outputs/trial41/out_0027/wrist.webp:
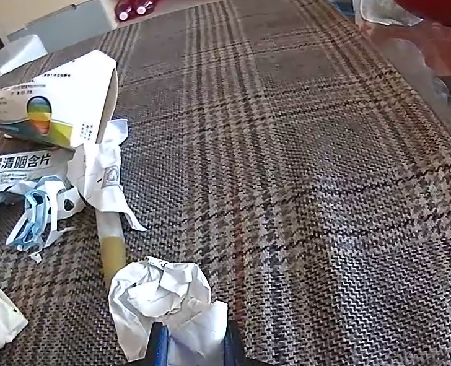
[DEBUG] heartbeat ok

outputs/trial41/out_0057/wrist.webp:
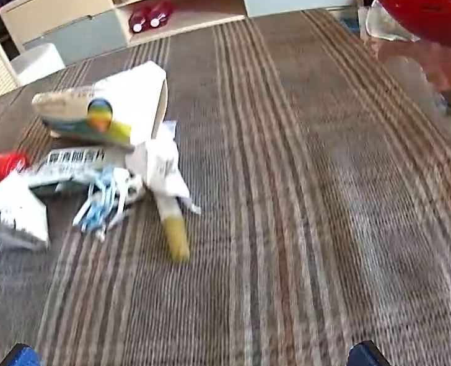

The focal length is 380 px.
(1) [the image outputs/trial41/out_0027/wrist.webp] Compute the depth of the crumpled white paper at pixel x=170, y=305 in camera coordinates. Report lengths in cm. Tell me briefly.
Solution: Roughly 12.3cm from the viewpoint.
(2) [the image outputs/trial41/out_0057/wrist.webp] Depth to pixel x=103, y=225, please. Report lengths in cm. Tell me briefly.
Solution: That's 26.2cm.
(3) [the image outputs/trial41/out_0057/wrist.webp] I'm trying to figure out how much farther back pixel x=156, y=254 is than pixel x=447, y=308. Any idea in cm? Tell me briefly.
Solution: Just about 6.8cm.
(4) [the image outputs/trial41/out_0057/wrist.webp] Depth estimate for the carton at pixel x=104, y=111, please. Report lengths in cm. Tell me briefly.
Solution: The depth is 28.6cm.
